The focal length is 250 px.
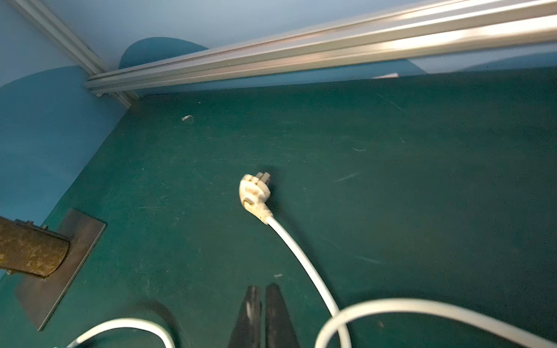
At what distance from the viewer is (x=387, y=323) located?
0.634ft

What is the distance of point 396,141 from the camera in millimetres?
265

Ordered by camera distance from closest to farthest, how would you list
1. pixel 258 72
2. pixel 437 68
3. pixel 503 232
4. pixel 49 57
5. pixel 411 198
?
pixel 503 232
pixel 411 198
pixel 437 68
pixel 258 72
pixel 49 57

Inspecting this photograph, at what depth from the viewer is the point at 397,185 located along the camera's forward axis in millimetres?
241

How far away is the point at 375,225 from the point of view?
0.231 m

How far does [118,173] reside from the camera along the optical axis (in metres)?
0.461

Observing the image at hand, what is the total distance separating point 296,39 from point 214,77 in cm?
14.8

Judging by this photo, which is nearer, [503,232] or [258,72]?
[503,232]

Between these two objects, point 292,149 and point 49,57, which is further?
point 49,57

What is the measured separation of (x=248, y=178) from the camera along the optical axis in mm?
284

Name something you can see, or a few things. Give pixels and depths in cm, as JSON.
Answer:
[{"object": "white plug", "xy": [254, 192], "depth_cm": 27.3}]

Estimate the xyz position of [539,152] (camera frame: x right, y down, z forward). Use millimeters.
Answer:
(199, -16, 211)

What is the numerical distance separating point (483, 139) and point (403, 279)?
0.441ft

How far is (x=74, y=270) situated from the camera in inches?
14.36

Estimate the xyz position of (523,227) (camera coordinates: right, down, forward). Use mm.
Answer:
(168, 34, 192)

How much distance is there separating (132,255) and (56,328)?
13.1 centimetres

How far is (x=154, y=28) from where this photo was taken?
0.421 m

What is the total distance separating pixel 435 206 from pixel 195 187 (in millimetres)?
278
